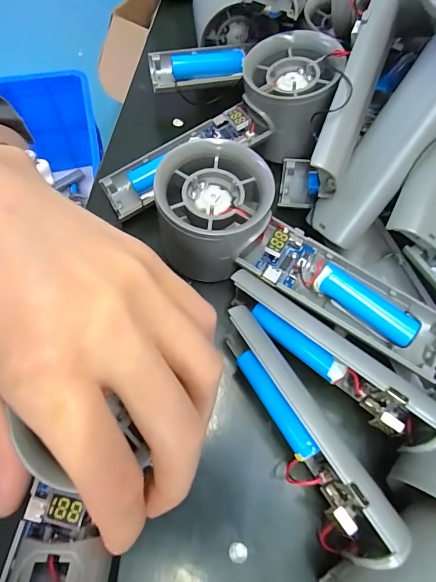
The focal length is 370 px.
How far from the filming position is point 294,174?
9.36 inches

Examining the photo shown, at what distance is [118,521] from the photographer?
114 mm

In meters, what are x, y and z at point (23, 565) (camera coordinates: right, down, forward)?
(-0.065, 0.091, 0.127)

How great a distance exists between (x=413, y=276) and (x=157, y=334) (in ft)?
0.51

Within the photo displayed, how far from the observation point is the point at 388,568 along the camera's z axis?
13.2cm

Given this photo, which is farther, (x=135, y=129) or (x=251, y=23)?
(x=135, y=129)

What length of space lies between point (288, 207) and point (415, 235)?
0.07m

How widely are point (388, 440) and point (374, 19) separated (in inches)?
8.18

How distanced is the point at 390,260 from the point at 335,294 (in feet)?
0.18

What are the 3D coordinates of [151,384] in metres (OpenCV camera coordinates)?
(-0.020, 0.028, 0.113)

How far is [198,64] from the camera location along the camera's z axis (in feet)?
0.79

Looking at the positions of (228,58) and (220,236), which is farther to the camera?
(228,58)

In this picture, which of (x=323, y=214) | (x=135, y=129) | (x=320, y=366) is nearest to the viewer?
(x=320, y=366)

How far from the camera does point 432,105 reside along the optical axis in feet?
0.57

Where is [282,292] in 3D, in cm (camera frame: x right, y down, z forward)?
(3.1, 0.0, 18.2)

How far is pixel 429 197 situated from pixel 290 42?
0.13 meters

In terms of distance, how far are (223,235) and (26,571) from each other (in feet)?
0.46

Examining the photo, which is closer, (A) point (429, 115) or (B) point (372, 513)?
(B) point (372, 513)

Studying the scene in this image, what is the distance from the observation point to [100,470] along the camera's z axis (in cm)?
10.6

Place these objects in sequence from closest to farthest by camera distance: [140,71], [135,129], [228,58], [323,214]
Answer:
1. [323,214]
2. [228,58]
3. [140,71]
4. [135,129]

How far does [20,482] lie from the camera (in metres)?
0.14

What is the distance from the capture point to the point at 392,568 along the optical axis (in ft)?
0.43

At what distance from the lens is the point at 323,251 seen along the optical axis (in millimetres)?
192
